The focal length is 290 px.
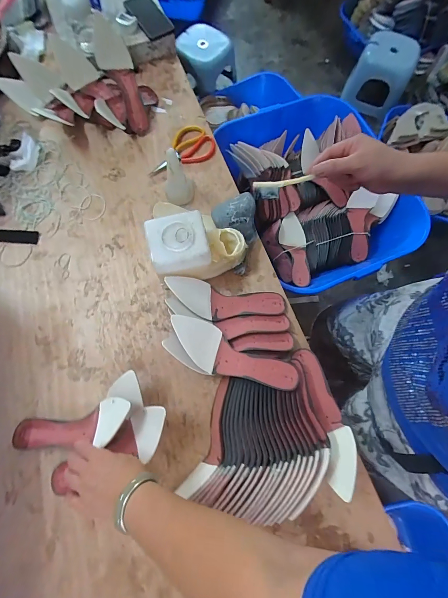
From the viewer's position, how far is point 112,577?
1.656ft

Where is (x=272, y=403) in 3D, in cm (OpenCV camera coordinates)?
(8.9, 19.3, 53.6)

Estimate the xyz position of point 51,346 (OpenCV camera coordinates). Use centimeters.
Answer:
(-36.8, 10.0, 61.9)

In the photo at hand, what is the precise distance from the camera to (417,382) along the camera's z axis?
33.7 cm

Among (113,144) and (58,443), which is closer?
(58,443)

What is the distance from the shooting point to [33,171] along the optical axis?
725mm

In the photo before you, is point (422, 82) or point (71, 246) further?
point (422, 82)

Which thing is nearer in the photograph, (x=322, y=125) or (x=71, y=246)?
(x=71, y=246)

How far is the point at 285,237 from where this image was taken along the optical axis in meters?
0.952

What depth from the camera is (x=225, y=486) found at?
0.467 metres

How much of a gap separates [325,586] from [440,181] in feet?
1.524

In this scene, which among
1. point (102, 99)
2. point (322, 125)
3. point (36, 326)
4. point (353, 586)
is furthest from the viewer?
point (322, 125)

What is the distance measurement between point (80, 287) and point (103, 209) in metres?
0.201

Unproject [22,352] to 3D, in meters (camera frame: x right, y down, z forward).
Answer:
(-0.422, 0.113, 0.609)

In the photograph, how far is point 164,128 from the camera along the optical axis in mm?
775

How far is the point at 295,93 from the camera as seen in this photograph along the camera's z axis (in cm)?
167.2

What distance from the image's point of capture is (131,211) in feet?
2.330

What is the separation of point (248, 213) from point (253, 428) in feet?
1.467

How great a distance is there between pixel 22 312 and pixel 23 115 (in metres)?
0.570

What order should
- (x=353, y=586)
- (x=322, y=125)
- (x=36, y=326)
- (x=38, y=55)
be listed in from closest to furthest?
(x=353, y=586)
(x=36, y=326)
(x=38, y=55)
(x=322, y=125)

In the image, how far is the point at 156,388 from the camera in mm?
597

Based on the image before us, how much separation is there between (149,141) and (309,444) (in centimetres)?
79.3

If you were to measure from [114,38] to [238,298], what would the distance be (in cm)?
67.3
